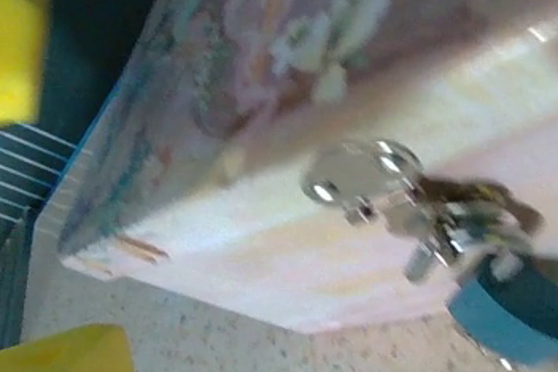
**If you tore the picture into two strips with a vertical tear separating the padlock located at <522, 312> from the silver hasp located at <379, 185>, which strip would the silver hasp located at <379, 185> be on, the right or left strip?**
left

**Along the image's horizontal, which way should someone push the silver hasp located at <379, 185> to move it toward the padlock located at <522, 312>, right or left?**
right

